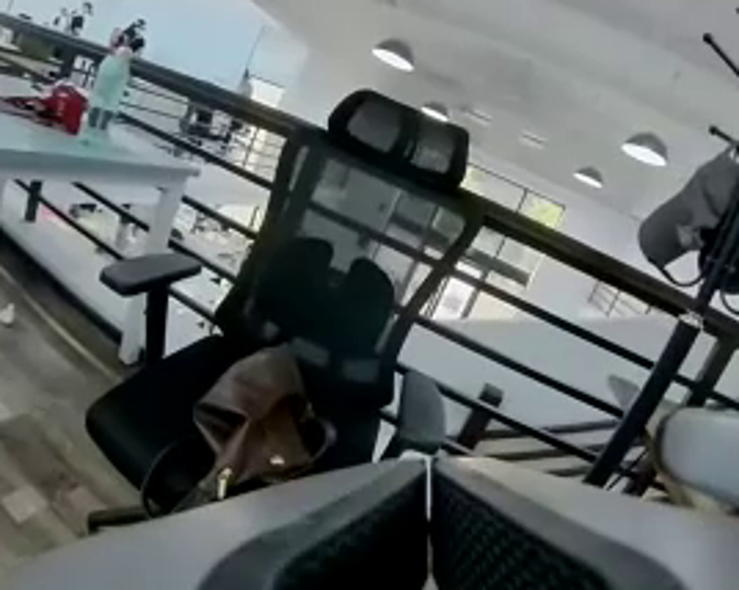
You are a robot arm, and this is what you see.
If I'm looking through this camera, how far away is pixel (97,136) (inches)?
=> It's 37.2 inches away.
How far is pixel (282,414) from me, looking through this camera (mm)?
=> 758 millimetres.
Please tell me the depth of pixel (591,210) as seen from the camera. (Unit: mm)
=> Looks like 4944 millimetres.
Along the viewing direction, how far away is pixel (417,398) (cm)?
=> It's about 73.9 centimetres away.
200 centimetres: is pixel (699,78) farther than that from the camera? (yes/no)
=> yes
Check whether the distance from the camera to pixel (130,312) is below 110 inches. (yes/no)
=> yes
